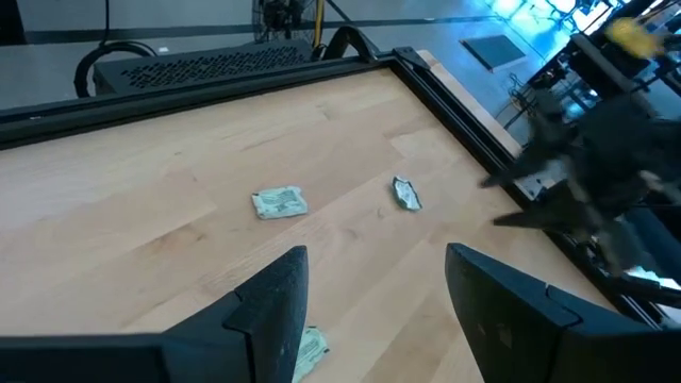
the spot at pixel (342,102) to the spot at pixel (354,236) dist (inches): 8
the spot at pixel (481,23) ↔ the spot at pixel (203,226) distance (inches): 191
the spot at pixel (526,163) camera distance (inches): 13
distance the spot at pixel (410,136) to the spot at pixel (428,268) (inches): 9
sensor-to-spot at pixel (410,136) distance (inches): 21
